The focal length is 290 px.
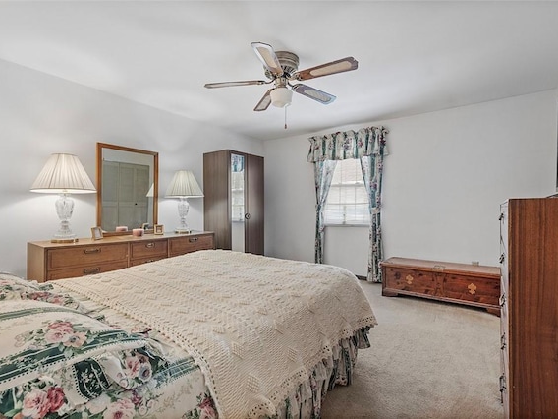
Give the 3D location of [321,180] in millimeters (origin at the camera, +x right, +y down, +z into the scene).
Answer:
(744, -510, 5088)

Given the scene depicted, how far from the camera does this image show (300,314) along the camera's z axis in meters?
1.44

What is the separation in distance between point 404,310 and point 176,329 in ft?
10.2

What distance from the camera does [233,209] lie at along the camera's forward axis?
4421mm

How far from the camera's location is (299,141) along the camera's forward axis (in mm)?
5402

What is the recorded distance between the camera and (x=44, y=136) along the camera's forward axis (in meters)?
2.78

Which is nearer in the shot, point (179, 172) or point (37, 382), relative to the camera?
point (37, 382)

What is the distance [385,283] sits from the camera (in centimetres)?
400

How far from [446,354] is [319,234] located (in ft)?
9.37

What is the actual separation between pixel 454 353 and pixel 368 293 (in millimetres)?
1661

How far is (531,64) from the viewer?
9.34 feet

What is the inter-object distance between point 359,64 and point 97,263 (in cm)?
316

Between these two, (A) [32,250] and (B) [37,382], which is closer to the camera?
(B) [37,382]

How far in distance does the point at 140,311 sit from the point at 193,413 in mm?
553

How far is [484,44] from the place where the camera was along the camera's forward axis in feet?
8.04

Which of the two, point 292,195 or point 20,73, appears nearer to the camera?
point 20,73

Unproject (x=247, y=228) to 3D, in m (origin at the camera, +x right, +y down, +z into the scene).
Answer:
(-0.53, 0.31, 4.66)

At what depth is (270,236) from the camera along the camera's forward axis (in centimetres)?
580

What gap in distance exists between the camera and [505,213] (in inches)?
55.3

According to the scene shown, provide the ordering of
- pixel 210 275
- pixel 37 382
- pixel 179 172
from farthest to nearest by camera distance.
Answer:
pixel 179 172, pixel 210 275, pixel 37 382

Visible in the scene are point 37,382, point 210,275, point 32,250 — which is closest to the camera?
point 37,382

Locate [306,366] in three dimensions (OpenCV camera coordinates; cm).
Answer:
(13, 74, 136)

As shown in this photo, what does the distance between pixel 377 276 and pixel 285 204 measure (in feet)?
6.95
